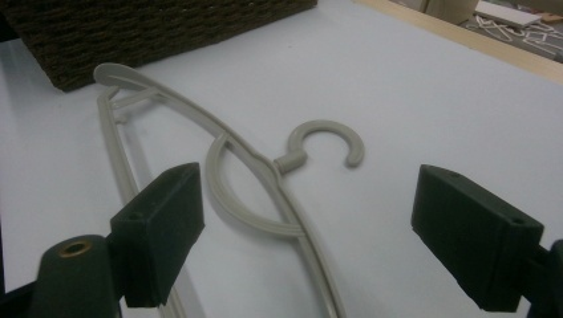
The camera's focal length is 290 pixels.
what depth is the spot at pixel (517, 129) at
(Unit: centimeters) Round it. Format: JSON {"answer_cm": 27}
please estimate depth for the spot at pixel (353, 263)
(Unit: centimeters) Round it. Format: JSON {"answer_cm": 19}
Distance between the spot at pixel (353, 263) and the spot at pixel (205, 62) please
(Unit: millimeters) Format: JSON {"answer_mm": 287}
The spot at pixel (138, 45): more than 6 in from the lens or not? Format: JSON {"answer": true}
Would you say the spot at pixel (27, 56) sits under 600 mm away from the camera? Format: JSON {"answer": true}
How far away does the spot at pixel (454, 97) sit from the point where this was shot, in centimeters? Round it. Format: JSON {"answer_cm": 30}
